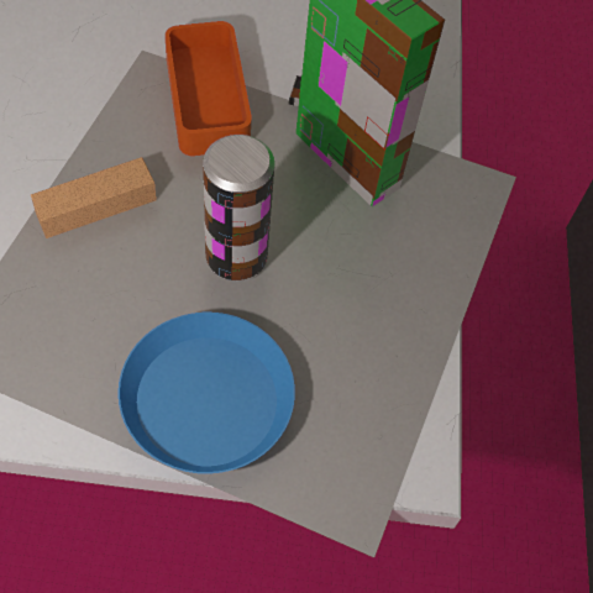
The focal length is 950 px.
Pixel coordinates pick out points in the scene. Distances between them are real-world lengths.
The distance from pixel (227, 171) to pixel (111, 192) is 6.2 in.
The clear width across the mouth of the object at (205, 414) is 5.2 in.
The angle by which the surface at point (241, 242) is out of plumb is 0 degrees.
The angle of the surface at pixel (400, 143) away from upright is 0 degrees.
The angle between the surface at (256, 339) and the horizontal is 59 degrees.
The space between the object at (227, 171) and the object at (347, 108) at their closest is 3.9 in.
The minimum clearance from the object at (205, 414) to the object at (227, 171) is 1.6 in.
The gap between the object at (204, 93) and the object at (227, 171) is 3.4 in.
